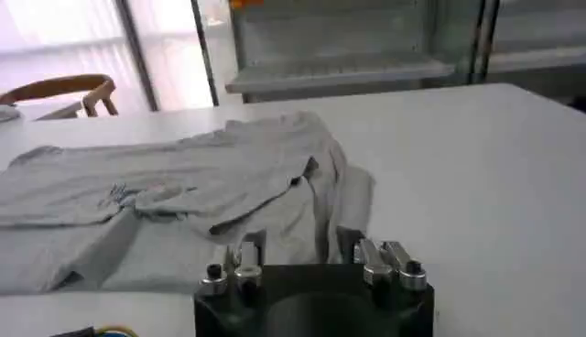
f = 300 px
the depth at the shirt @ (x=184, y=198)? About 33.6 centimetres.
So how far is the shirt @ (x=184, y=198) from the spot at (x=29, y=39)? 231.5 centimetres or so.
camera to the spot at (x=548, y=162) distance pls 35.8 centimetres from the camera.
the depth at the spot at (x=392, y=211)? The camera is 30.6 centimetres from the spot at (x=392, y=211).
